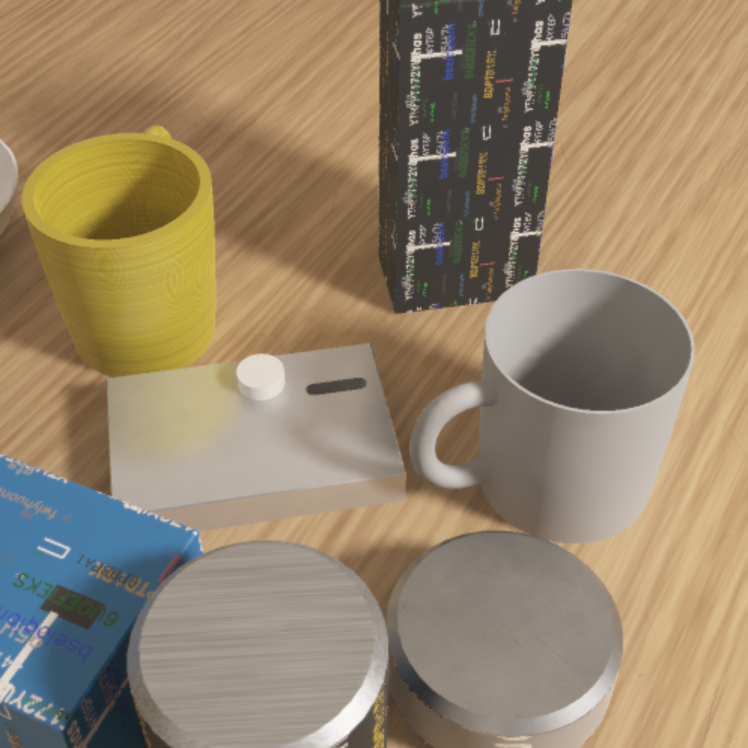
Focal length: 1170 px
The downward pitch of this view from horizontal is 46°.
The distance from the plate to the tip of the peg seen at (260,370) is 0.3 in.
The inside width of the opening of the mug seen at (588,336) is 3.0 in.
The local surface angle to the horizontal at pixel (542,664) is 0°.
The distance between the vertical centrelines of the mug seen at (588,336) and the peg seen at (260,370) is 5.4 in.
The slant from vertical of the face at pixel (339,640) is 90°.
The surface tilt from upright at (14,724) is 0°.
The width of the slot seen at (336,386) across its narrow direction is 0.3 in.
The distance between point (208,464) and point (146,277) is 3.3 in.
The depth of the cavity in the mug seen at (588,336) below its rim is 3.2 in.
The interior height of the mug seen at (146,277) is 3.3 in.
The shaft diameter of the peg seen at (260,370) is 0.8 in.
